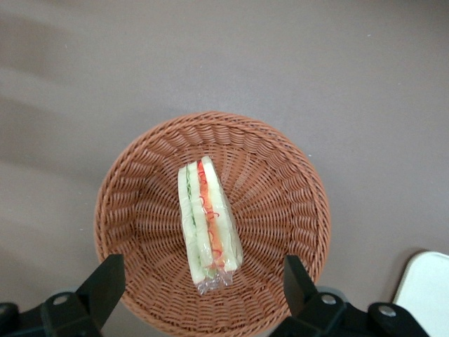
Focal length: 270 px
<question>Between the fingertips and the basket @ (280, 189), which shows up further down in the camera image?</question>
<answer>the fingertips</answer>
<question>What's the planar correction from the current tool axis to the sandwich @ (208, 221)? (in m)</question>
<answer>left: 0.007 m, then down: 0.021 m</answer>
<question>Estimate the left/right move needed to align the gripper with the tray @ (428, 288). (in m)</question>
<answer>right: 0.314 m</answer>
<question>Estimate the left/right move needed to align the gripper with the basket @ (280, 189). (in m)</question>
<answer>right: 0.089 m</answer>
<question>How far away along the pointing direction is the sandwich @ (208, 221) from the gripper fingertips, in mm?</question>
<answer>125 mm</answer>
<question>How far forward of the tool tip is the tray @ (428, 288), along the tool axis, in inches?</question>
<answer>8.4 in</answer>
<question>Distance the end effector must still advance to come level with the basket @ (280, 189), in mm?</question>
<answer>214 mm</answer>
